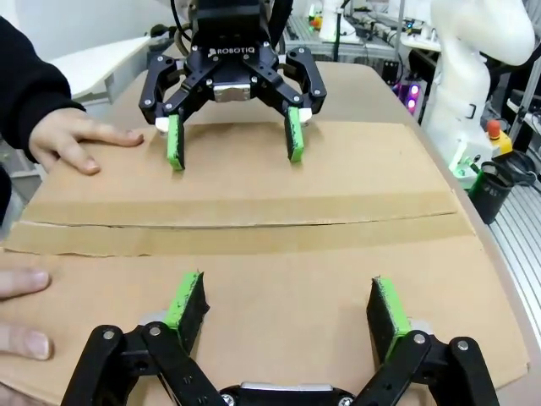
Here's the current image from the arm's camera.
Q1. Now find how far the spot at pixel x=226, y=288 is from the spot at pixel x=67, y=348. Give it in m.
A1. Approximately 0.097 m

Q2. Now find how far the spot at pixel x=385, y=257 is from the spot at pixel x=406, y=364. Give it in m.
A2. Approximately 0.093 m

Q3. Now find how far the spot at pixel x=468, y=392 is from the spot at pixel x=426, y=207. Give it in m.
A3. Approximately 0.152 m

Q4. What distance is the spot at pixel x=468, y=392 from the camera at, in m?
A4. Approximately 0.065 m

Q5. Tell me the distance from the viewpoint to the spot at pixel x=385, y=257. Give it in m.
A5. Approximately 0.170 m

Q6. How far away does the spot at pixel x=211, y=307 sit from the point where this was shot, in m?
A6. Approximately 0.149 m

